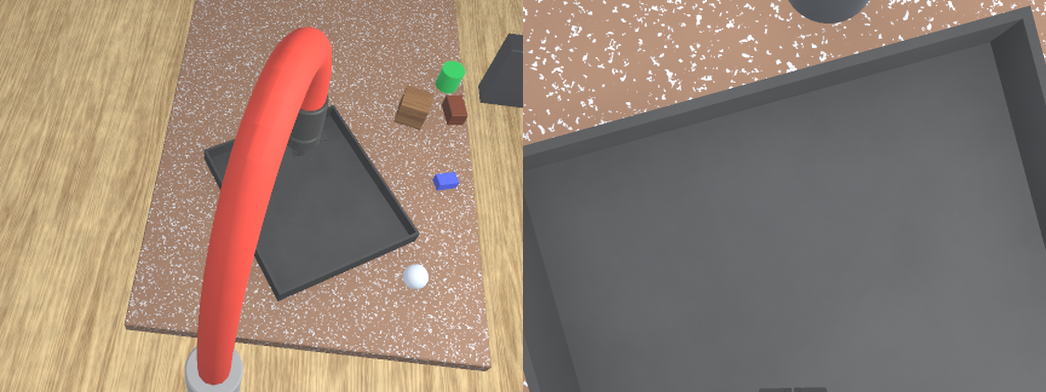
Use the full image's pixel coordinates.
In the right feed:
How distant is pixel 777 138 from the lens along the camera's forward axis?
19.7 centimetres

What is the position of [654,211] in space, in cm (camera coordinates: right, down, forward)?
(-7.2, 0.9, 19.7)

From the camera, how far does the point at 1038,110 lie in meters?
0.176

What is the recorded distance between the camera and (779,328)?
0.198m

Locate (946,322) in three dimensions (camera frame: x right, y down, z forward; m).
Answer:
(0.090, 0.070, 0.198)

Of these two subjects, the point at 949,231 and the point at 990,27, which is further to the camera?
the point at 949,231

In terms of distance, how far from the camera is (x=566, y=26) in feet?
0.651

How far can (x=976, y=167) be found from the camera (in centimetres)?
19.7

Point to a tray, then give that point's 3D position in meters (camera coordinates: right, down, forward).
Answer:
(803, 229), at (0.010, 0.019, 0.197)

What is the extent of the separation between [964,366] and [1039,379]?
0.043 metres

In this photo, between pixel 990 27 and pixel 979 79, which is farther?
pixel 979 79

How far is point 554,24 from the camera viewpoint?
0.650 feet

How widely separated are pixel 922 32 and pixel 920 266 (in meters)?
0.130

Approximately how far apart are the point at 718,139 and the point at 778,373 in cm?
13.3

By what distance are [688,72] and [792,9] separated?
0.222 ft

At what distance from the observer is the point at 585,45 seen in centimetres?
19.8

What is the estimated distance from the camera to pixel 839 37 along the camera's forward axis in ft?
0.653
